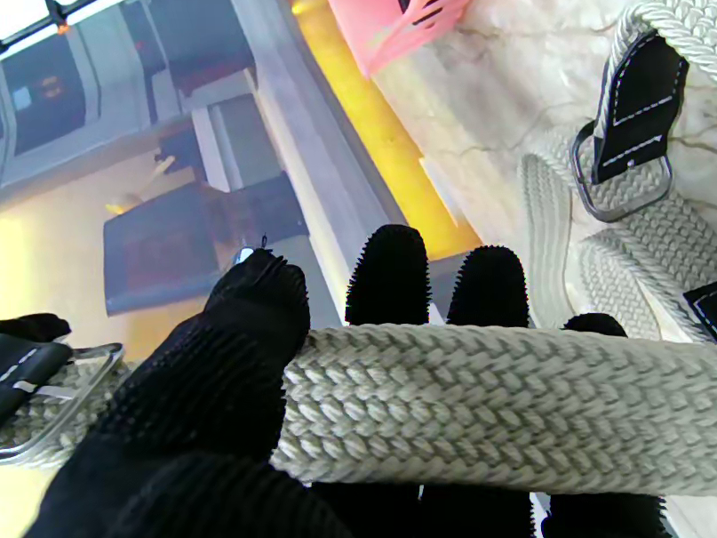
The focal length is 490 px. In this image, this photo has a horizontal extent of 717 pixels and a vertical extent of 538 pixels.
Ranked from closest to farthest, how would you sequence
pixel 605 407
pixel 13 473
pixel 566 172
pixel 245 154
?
pixel 605 407, pixel 566 172, pixel 13 473, pixel 245 154

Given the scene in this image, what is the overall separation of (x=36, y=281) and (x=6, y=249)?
0.099 meters

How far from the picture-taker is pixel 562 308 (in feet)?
1.297

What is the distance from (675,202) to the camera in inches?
8.50

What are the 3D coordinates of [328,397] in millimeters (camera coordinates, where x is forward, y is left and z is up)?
(96, 6, -26)

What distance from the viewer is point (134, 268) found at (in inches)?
23.18

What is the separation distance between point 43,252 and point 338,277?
0.404 metres

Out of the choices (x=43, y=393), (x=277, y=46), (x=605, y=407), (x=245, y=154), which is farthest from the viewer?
(x=277, y=46)

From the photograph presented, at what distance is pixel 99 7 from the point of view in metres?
0.915

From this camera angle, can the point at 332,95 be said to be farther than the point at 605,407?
Yes

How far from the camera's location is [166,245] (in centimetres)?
60.2

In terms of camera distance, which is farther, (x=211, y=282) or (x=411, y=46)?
(x=211, y=282)

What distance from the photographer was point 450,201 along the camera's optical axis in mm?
588

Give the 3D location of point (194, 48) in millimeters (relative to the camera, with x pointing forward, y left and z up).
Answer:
(841, 279, 372)

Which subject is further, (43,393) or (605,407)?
(43,393)

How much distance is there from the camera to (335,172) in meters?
0.640

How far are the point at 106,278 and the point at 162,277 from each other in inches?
2.94

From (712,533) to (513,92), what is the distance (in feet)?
1.058

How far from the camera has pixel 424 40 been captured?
14.50 inches

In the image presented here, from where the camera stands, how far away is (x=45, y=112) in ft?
2.727

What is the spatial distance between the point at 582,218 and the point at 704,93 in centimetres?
13.2

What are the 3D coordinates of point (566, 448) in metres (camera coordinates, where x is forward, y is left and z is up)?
(0.093, -0.041, -0.035)

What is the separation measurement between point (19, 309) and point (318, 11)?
64.2 cm
